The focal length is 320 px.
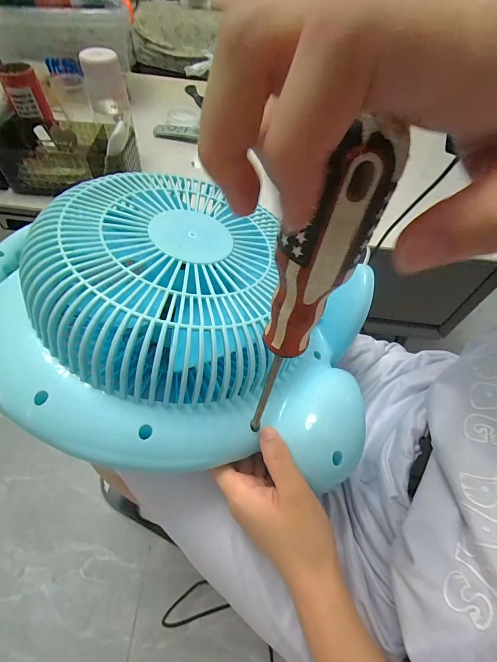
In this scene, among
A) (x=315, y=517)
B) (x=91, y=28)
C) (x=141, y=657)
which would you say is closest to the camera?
(x=315, y=517)

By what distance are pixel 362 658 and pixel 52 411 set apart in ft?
0.864

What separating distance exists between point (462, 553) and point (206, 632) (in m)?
0.605

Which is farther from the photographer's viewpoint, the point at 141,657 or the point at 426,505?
the point at 141,657

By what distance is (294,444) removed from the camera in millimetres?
271

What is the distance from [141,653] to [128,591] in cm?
9.6

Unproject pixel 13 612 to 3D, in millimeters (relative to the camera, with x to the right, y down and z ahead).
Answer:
(-440, 528, 594)

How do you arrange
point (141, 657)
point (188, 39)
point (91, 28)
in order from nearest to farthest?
point (141, 657) < point (91, 28) < point (188, 39)

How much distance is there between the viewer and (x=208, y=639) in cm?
59.1

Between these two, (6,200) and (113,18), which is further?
(113,18)

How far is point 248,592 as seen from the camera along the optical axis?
0.937 ft

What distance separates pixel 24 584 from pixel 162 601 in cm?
27.2

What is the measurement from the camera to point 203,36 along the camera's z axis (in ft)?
4.352

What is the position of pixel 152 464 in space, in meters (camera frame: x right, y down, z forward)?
(-0.073, 0.101, 0.240)

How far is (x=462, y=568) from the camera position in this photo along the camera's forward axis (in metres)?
0.214

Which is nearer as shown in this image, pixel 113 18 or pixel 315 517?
pixel 315 517

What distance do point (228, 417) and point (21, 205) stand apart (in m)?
0.628

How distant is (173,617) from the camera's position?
55.9 cm

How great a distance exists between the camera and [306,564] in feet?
0.740

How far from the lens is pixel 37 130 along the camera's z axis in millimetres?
615

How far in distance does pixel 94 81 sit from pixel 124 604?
3.234 feet

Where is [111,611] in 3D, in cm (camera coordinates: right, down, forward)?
(-25.9, 53.2, 60.0)

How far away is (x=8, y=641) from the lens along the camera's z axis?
57.6cm
